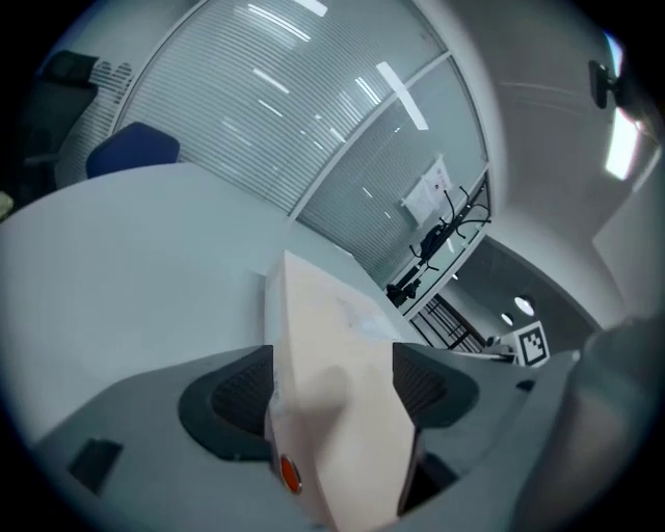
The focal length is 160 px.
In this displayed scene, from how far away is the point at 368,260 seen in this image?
1.173 m

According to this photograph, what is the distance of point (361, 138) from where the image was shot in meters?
0.681

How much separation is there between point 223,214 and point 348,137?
68.8 centimetres

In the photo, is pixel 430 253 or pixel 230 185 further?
pixel 430 253

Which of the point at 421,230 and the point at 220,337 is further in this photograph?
the point at 421,230

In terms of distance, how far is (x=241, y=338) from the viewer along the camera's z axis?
0.539 feet

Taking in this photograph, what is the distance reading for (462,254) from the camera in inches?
68.01

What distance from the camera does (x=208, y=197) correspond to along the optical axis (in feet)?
1.170

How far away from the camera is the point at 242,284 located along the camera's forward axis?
234 millimetres

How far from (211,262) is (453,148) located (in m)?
1.542

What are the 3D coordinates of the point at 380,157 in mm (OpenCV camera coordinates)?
(271, -622, 769)

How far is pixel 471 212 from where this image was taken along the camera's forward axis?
143.2cm

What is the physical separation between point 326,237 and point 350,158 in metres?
0.473

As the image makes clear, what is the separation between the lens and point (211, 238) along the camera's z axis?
0.258 m

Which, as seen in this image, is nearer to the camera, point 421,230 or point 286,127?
point 286,127

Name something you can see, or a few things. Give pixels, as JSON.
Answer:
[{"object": "case", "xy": [326, 364]}]

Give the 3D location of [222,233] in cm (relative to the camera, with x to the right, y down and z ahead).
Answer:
(-24.0, -7.2, 29.6)

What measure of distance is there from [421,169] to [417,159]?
82 millimetres
